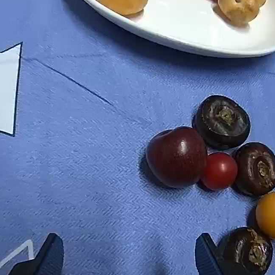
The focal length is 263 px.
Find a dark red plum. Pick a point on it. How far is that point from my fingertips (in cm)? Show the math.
Where the fingertips would meet: at (129, 239), depth ≈ 13.1 cm
Dark red plum: at (176, 157), depth ≈ 15.9 cm
Ahead = object depth − fingertip depth = 15.9 − 13.1 = 2.8 cm
Right of the fingertips ≈ 2.8 cm
Down from the fingertips ≈ -4.3 cm
Total distance = √(ahead² + right² + down²) = √(2.8² + 2.8² + (-4.3)²) = 5.8 cm
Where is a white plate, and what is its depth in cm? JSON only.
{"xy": [171, 26], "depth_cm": 21.7}
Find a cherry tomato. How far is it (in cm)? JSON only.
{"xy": [220, 170], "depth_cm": 17.2}
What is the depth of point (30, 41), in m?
0.20
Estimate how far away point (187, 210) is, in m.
0.18
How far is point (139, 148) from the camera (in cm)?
18.9
